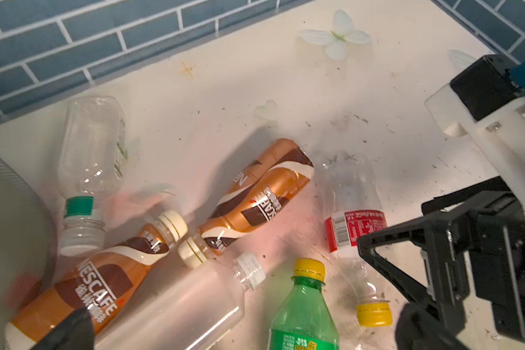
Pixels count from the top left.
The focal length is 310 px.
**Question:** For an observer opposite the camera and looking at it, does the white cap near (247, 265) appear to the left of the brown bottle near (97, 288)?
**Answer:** Yes.

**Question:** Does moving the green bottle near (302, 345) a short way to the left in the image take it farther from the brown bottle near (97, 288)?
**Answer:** No.

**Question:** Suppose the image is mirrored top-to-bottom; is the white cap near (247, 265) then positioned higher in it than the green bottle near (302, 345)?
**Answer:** No.

